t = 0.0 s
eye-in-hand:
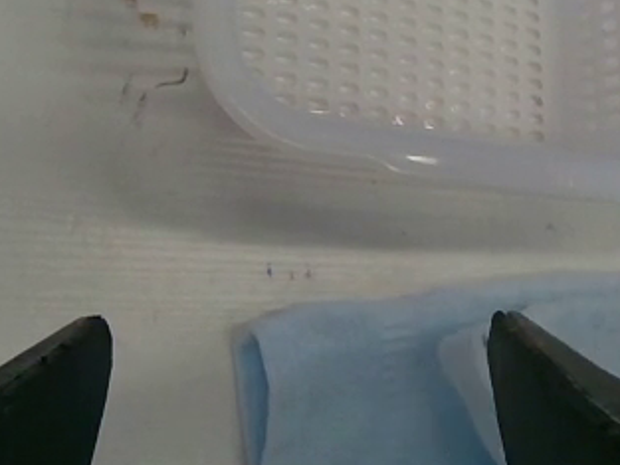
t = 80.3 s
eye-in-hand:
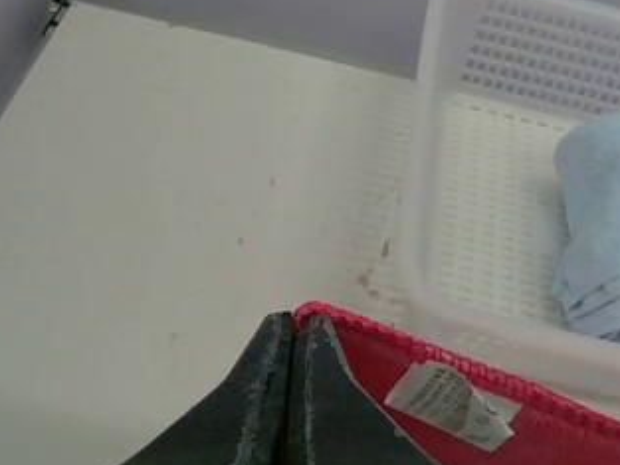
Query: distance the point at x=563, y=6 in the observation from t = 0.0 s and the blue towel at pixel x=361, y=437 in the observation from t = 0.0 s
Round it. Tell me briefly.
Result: Just about 10 in.
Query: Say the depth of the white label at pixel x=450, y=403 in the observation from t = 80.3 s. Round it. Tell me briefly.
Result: Looks like 6 in.
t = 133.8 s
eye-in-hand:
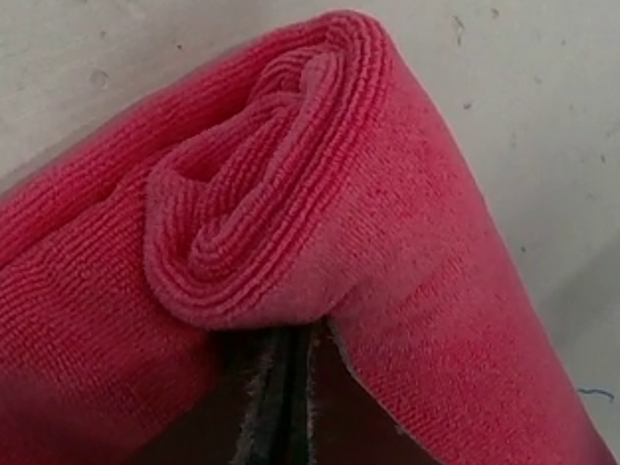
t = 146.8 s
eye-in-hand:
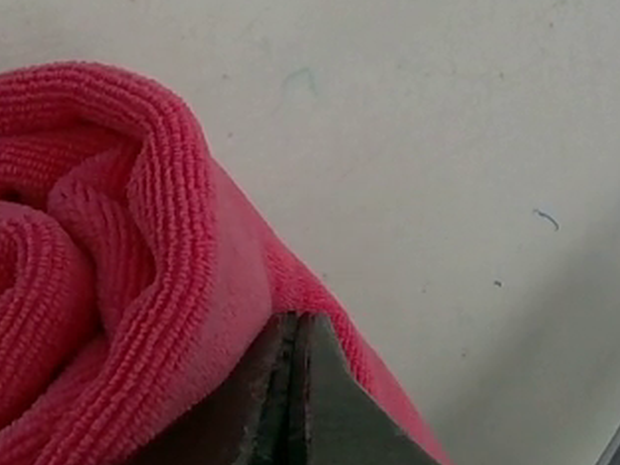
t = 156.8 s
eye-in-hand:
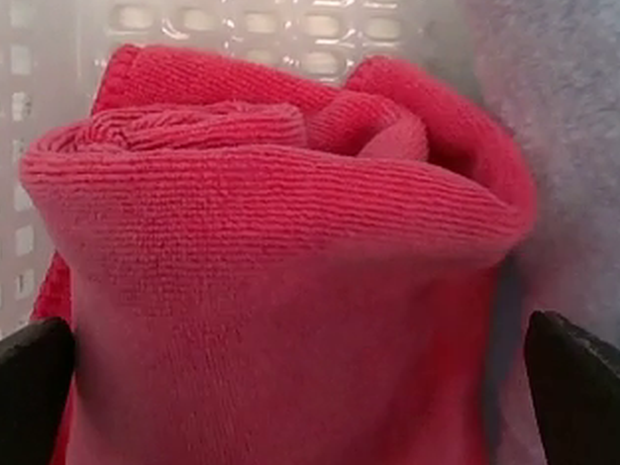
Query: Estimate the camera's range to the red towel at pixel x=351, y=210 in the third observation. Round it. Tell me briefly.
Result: Roughly 5 in from the viewpoint.
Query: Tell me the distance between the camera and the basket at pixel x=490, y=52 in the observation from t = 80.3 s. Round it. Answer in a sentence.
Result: Its depth is about 26 in.
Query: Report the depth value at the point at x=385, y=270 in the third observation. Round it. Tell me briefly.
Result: 5 in.
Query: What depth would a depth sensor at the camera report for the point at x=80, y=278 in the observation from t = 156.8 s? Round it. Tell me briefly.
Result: About 5 in from the camera.
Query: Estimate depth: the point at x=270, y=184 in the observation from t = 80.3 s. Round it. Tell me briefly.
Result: 23 in, roughly.
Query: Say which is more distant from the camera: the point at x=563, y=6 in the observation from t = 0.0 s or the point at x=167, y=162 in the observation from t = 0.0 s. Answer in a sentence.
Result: The point at x=563, y=6 in the observation from t = 0.0 s, it's more distant.
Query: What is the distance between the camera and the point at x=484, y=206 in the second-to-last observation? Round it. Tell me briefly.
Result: Looks like 11 in.
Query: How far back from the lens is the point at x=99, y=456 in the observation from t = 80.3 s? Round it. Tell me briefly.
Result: Approximately 18 in.
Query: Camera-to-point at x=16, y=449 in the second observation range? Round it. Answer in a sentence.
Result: The point at x=16, y=449 in the second observation sits about 18 in away.
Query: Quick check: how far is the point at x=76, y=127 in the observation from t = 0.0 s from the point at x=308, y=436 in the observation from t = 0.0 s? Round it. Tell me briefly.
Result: 6 in
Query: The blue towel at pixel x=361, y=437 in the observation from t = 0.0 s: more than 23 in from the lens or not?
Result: No
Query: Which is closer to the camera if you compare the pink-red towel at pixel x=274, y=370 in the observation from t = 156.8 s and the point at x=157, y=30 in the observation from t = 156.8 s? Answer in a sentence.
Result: The pink-red towel at pixel x=274, y=370 in the observation from t = 156.8 s is closer.
